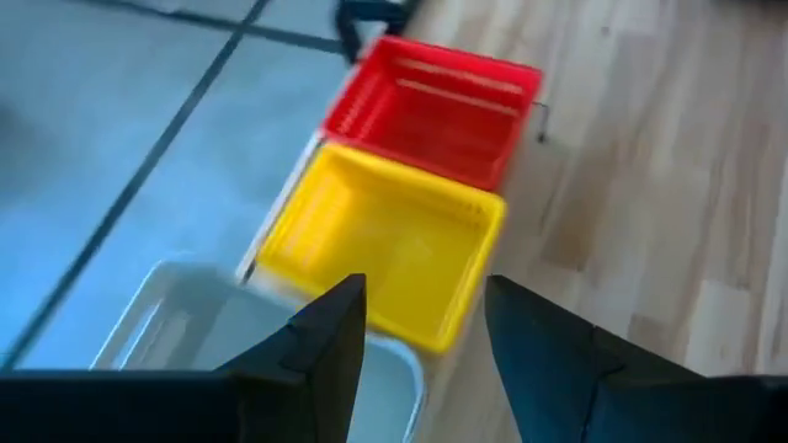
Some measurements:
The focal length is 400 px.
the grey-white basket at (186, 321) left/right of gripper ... left
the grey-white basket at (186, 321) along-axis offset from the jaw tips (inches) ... 6.1
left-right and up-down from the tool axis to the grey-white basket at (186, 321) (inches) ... 6.6 to the left and 4.4 down
